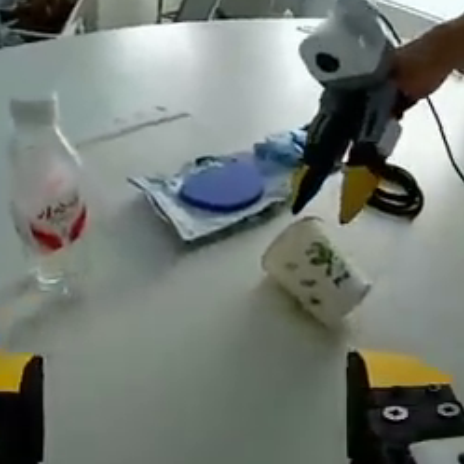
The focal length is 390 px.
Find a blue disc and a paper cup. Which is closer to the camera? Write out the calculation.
Blue disc: at (228, 187), depth ≈ 46.6 cm
Paper cup: at (302, 261), depth ≈ 31.5 cm
Compare the depths: 31.5 < 46.6
Closer to the camera: paper cup
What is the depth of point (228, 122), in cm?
64.2
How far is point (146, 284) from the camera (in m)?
0.346
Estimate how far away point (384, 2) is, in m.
2.152
